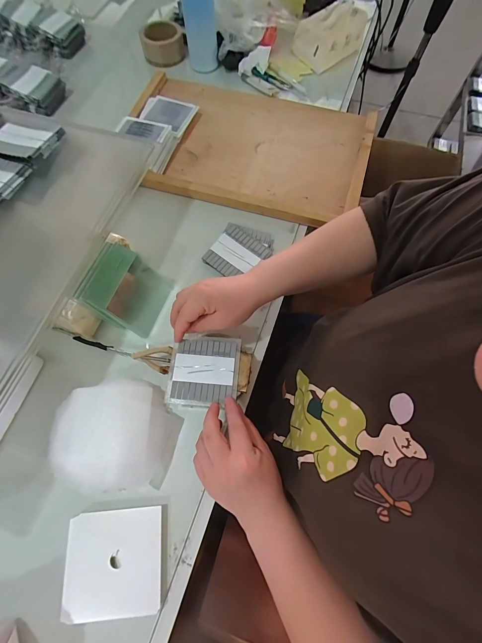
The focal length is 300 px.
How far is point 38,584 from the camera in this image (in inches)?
16.77

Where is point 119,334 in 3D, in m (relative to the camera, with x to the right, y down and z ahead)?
(-0.186, 0.020, 0.454)

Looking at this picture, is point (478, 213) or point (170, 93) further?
point (170, 93)

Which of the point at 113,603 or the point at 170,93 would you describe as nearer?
the point at 113,603

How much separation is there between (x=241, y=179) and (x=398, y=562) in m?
0.578

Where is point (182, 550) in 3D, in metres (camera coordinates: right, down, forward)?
(-0.070, 0.272, 0.352)

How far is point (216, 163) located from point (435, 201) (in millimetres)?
422

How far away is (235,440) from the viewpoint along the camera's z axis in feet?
1.064

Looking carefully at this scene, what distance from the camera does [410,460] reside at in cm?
22.5

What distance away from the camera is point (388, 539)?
0.695 feet

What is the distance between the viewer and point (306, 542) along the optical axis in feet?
0.972

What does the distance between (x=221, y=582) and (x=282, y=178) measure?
842mm

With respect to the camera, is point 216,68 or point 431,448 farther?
point 216,68

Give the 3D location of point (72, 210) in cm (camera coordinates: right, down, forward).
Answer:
(-23.3, -15.3, 41.2)

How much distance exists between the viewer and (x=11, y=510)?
37.6 centimetres

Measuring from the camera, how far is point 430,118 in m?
2.056

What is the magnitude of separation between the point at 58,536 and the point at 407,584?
1.251 ft

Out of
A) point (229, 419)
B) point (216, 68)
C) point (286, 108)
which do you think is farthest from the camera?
point (216, 68)

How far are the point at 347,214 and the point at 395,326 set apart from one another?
19.0cm

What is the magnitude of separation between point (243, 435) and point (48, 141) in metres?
0.487

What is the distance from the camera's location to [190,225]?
542mm

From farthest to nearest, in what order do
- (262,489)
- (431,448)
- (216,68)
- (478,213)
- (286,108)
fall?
(216,68) > (286,108) > (262,489) > (478,213) > (431,448)

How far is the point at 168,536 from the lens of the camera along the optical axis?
1.169ft
